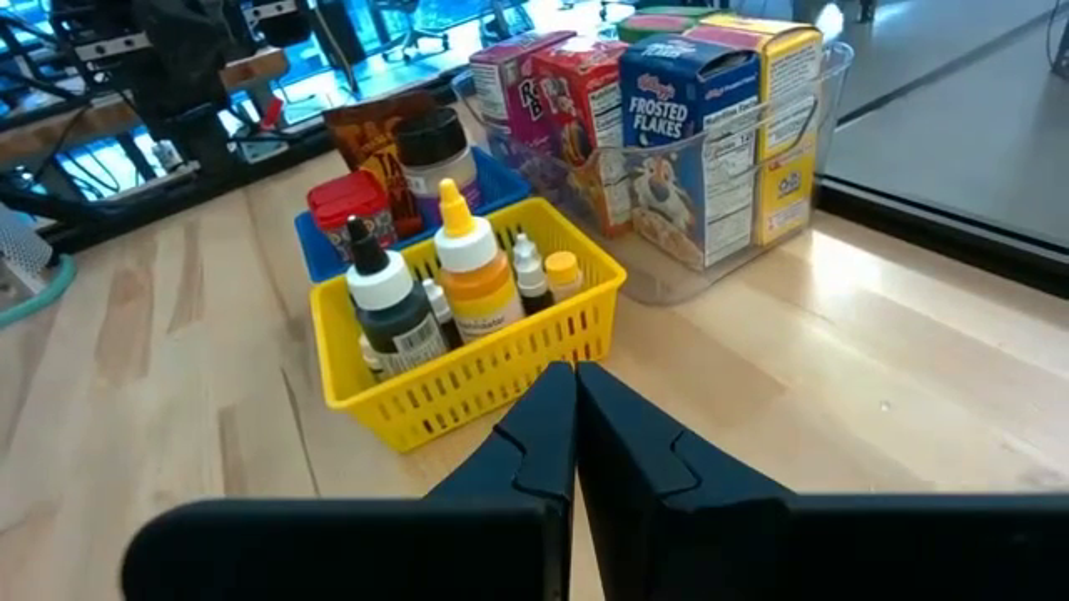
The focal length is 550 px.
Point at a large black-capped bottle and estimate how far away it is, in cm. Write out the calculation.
Position in the image: (395, 314)
Edges: (354, 304), (411, 279)
Apparent size = sqrt((411 - 354)^2 + (304 - 279)^2) = 62 px
True size: about 2.7 cm
Depth = focal length * true size / apparent size = 550 * 2.7 / 62 = 24.0 cm
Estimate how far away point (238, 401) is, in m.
0.343
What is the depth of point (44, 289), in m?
0.522
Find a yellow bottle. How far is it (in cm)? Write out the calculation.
Position in the image: (476, 281)
Edges: (439, 188), (497, 330)
Apparent size = sqrt((497 - 439)^2 + (330 - 188)^2) = 153 px
True size: about 7.2 cm
Depth = focal length * true size / apparent size = 550 * 7.2 / 153 = 25.9 cm
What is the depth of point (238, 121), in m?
0.700
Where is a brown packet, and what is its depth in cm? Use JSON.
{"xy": [361, 124], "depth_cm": 36.6}
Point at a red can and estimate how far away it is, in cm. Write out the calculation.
Position in the image: (351, 194)
Edges: (320, 228), (388, 201)
Apparent size = sqrt((388 - 320)^2 + (228 - 201)^2) = 73 px
True size: about 4.4 cm
Depth = focal length * true size / apparent size = 550 * 4.4 / 73 = 33.2 cm
